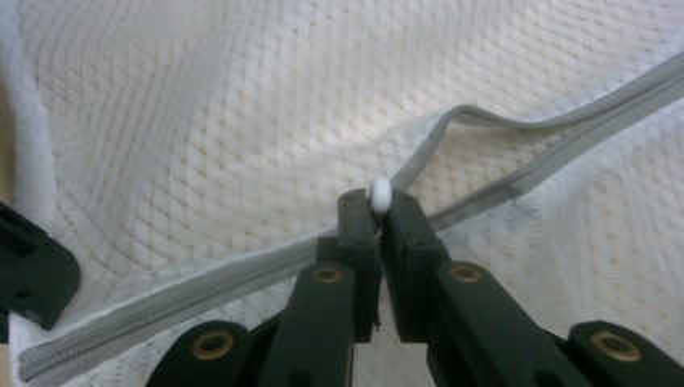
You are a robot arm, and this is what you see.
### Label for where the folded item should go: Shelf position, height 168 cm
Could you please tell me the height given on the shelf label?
The height given on the label is 168 cm.

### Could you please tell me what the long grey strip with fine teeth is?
It is a zipper.

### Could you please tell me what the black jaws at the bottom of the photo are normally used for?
They are normally used for gripping and holding objects.

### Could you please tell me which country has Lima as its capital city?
Lima is the capital city of Peru.

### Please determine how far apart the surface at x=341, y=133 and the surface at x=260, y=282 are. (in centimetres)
Best guess: 6.7cm.

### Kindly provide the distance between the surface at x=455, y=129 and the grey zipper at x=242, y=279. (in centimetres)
approx 9.6cm

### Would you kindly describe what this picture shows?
The picture shows a white textured fabric item with a partly open grey zipper, with black gripper jaws holding a small white piece near it.

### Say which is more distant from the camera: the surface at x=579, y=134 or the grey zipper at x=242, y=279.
The surface at x=579, y=134, it's more distant.

